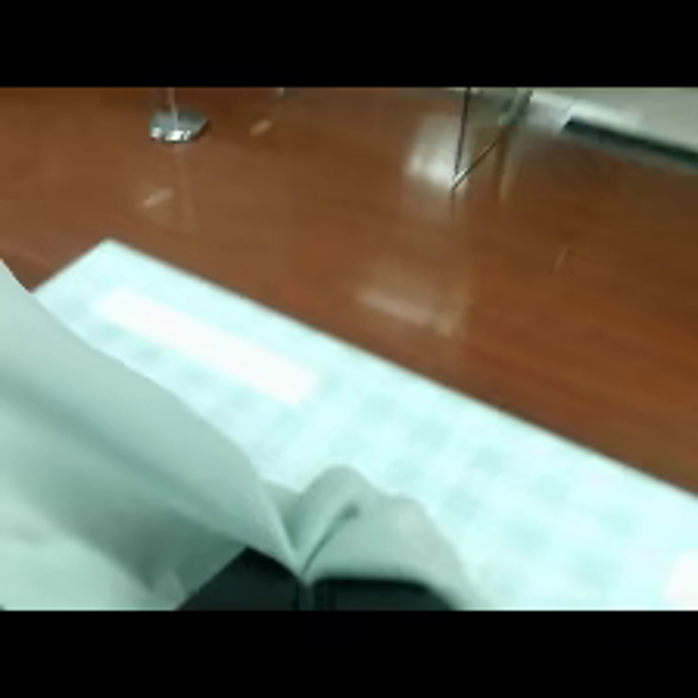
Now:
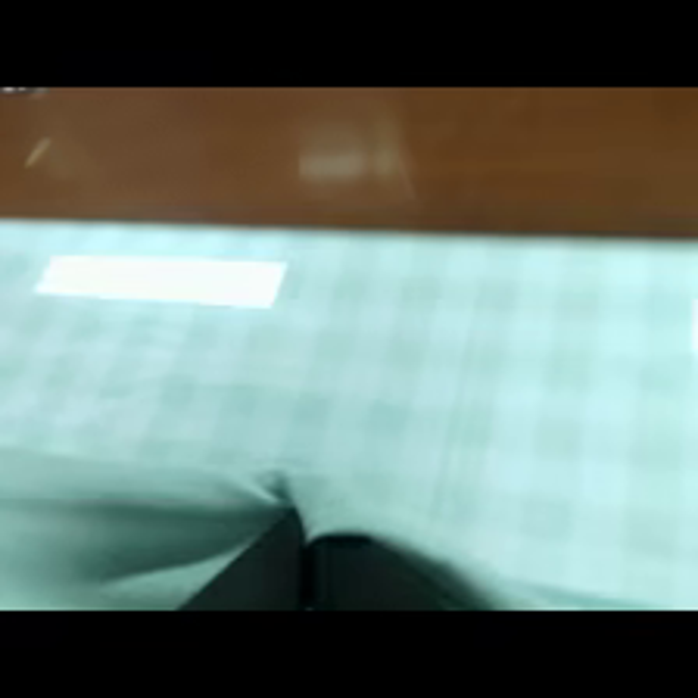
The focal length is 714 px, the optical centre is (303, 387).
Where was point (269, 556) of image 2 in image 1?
on the gripper
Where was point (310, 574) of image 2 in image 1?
on the gripper
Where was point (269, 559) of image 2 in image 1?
on the gripper
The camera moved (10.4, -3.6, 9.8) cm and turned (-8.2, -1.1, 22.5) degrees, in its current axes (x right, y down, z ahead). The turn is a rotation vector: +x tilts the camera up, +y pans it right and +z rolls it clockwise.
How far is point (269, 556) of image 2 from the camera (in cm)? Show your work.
Match in image 1: it moves with the camera, so can't triangulate
Estimated depth ≈ 15.8 cm
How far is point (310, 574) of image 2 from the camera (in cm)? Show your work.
Match in image 1: it moves with the camera, so can't triangulate
Estimated depth ≈ 18.8 cm
